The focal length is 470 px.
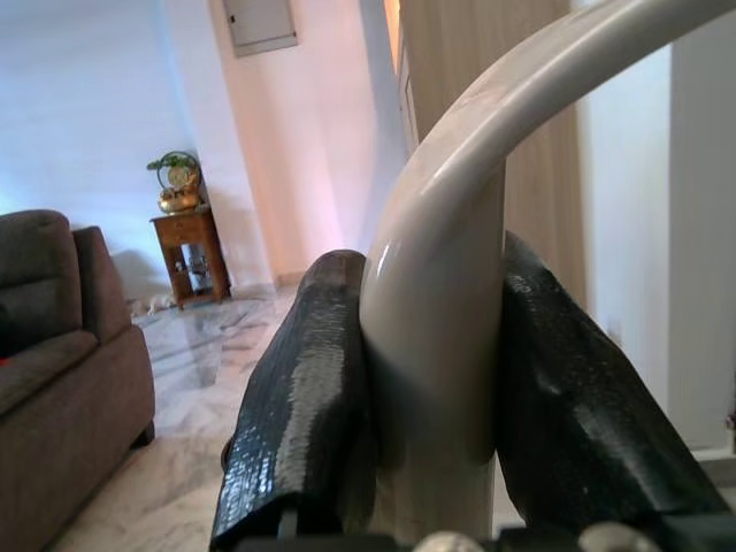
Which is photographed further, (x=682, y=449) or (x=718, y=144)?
(x=718, y=144)

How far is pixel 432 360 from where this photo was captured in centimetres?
6.5

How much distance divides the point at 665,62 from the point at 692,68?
1.95 inches

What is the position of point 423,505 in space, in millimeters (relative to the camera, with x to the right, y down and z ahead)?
(9, 39, 75)

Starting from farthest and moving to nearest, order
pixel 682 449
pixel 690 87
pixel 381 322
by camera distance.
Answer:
pixel 690 87, pixel 682 449, pixel 381 322

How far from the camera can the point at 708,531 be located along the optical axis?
7.8 centimetres

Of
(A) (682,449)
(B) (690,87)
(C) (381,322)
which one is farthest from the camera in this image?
(B) (690,87)

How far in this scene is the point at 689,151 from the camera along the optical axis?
0.916 m

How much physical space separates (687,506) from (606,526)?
1.3 centimetres

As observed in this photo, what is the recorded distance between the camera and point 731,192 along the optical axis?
0.926 metres

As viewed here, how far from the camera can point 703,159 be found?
0.917 metres

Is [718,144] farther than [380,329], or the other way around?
[718,144]

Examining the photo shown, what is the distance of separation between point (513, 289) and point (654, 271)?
111.1cm

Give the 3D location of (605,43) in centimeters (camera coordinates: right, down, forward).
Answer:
(4.5, -4.2, 8.7)

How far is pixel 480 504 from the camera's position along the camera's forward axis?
0.257ft

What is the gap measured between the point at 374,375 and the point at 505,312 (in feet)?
0.069

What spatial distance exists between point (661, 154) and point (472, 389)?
106.7cm

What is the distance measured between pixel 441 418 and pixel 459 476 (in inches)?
0.47

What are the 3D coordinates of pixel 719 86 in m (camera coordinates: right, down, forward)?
(0.670, -0.343, 0.889)

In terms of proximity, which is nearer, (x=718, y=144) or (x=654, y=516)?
(x=654, y=516)

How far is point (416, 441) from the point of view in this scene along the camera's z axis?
71 millimetres

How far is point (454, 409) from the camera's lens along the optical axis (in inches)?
2.72

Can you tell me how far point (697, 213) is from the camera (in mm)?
940
